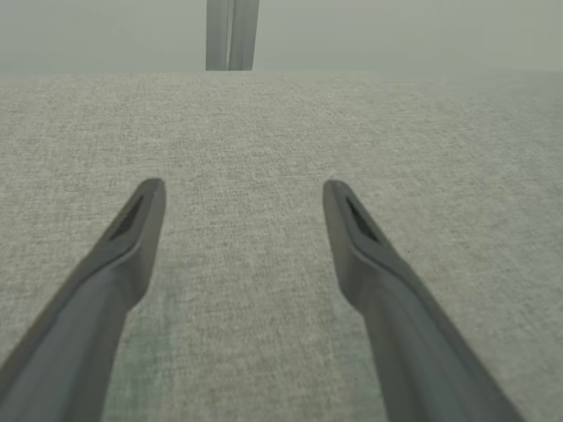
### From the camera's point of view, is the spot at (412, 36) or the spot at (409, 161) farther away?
the spot at (412, 36)

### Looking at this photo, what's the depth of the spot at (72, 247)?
about 0.118 m

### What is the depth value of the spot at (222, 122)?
about 0.195 m

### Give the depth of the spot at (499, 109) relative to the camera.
about 0.255 m

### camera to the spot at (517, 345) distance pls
about 0.118 m

